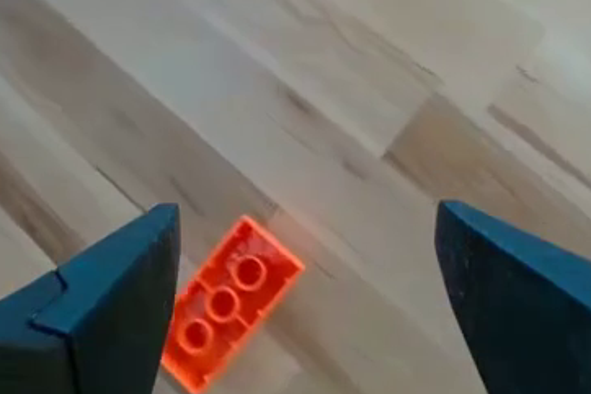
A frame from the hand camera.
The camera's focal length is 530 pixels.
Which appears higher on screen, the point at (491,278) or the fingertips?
The fingertips.
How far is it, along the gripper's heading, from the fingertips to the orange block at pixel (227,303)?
7.5 cm.
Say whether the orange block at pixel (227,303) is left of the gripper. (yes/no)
Yes.
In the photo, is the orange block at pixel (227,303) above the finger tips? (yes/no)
No.
